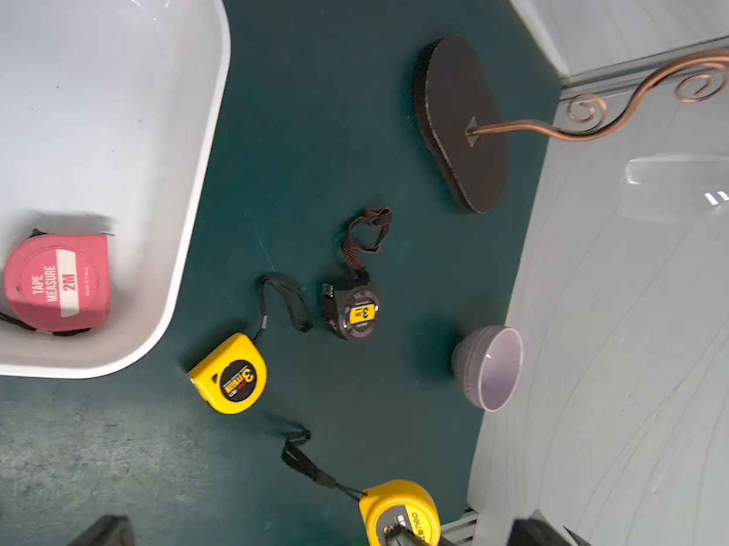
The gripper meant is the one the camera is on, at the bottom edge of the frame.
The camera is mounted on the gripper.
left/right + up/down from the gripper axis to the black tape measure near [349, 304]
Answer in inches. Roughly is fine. right by 1, down by 3
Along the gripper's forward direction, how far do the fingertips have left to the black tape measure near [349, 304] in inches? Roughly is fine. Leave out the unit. 12
